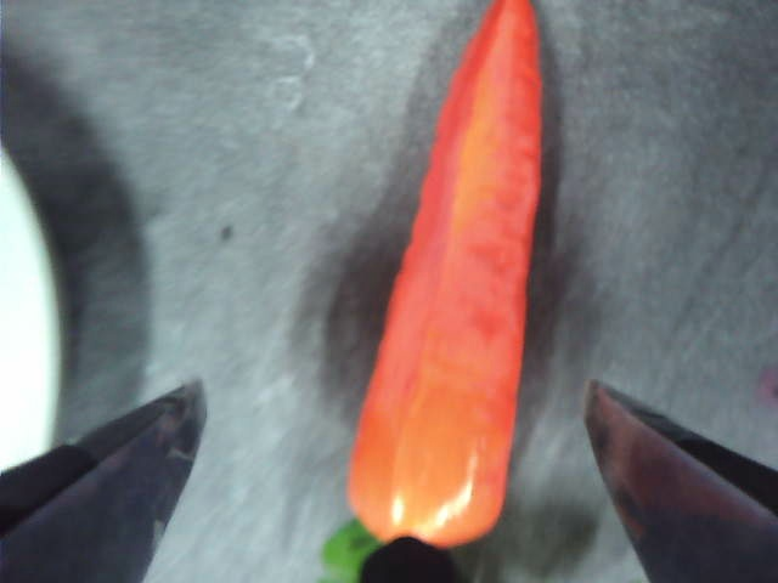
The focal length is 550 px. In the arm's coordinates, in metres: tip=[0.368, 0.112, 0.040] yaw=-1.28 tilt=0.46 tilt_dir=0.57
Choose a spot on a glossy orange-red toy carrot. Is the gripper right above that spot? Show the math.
Glossy orange-red toy carrot: at (428, 479)
Where the gripper would land: (398, 395)
Error right in the picture ≈ 0.007 m
Error up in the picture ≈ -0.017 m
Picture right, in the arm's axes = (cos(yaw), sin(yaw)) = (cos(-1.28), sin(-1.28)) = (0.287, -0.958)
Picture up, in the arm's axes = (-sin(yaw), cos(yaw)) = (0.958, 0.287)
Move = error right × picture right + error up × picture up = 0.007 × (0.287, -0.958) + (-0.017) × (0.958, 0.287) = (-0.014, -0.012) m
New position = tip + move = (0.368, 0.112) + (-0.014, -0.012) = (0.354, 0.100) m
Distance to move = √((-0.014)² + (-0.012)²) = 0.018 m
Lined up (within 0.02 m)? 0.018 < 0.02, so yes
